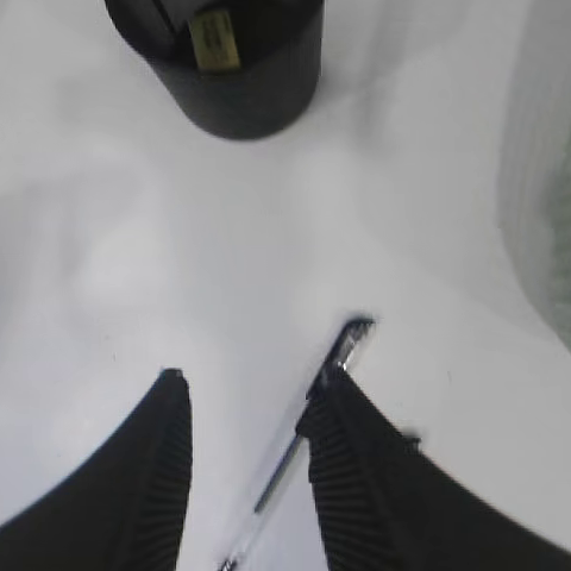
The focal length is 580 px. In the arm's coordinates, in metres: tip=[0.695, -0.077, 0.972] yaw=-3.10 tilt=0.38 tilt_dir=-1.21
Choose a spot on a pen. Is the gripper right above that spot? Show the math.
Pen: at (281, 469)
Spot straight below the gripper: (283, 287)
Offset right in the image ≈ -0.001 m
Offset up in the image ≈ -0.091 m
Image right, in the arm's axes = (cos(yaw), sin(yaw)) = (cos(-3.10), sin(-3.10)) = (-0.999, -0.042)
Image up, in the arm's axes = (-sin(yaw), cos(yaw)) = (0.042, -0.999)
Move = offset right × image right + offset up × image up = -0.001 × (-0.999, -0.042) + (-0.091) × (0.042, -0.999) = (-0.003, 0.091) m
Goal = tip + move = (0.695, -0.077) + (-0.003, 0.091) = (0.692, 0.014) m
Length of the move = √((-0.003)² + 0.091²) = 0.091 m
Lined up (within 0.02 m)? 0.091 ≥ 0.02, so no
